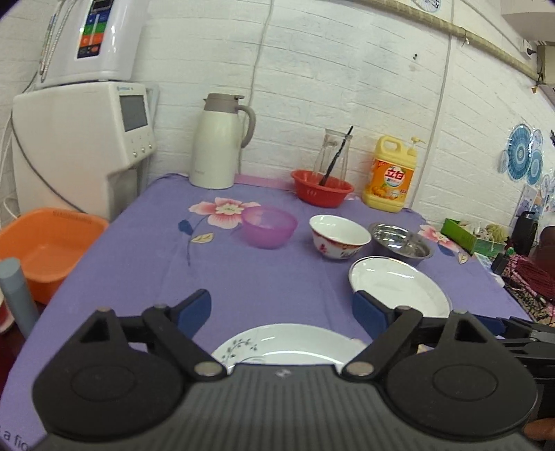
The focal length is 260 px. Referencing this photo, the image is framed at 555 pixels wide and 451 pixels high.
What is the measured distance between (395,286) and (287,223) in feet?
0.733

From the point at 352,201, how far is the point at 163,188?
22.51 inches

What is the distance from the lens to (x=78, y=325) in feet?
0.659

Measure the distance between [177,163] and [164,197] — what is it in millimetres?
252

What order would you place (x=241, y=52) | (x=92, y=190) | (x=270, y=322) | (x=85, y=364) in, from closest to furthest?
(x=85, y=364) < (x=270, y=322) < (x=92, y=190) < (x=241, y=52)

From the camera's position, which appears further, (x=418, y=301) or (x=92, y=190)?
(x=92, y=190)

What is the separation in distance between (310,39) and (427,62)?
440 millimetres

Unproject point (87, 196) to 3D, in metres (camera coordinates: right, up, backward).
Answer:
(-0.517, 0.087, -0.522)

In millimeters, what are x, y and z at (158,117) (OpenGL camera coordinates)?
(-396, 352, -678)

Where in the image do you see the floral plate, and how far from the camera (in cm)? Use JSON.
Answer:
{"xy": [284, 343], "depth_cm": 23.7}

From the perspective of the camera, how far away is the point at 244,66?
25.73 inches

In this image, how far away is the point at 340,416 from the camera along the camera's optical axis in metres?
0.043

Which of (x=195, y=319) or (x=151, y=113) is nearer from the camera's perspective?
(x=195, y=319)

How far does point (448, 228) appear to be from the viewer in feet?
3.193

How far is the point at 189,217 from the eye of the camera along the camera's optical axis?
48.8 centimetres

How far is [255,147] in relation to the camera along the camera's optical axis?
30.50 inches

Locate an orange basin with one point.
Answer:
[45,246]

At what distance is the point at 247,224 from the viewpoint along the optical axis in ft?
1.382

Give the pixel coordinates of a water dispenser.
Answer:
(79, 149)

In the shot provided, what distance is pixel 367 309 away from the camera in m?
0.120
